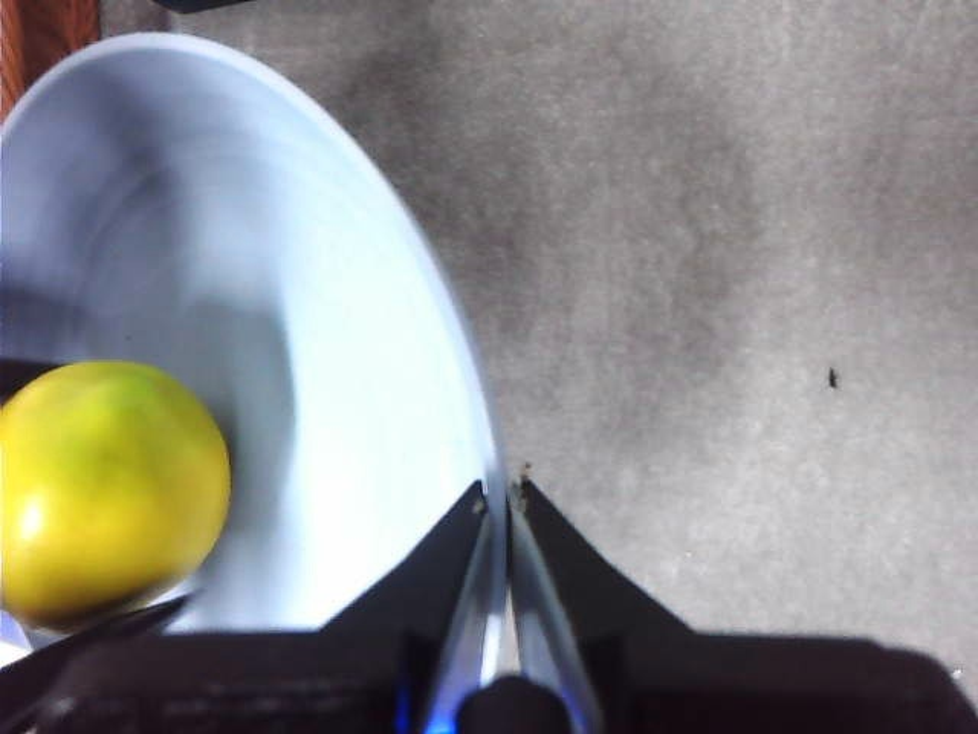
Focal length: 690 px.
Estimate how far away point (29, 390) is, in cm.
16.7
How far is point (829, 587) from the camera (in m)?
0.200
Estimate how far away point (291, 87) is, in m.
0.142
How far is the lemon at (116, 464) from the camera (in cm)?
16.7
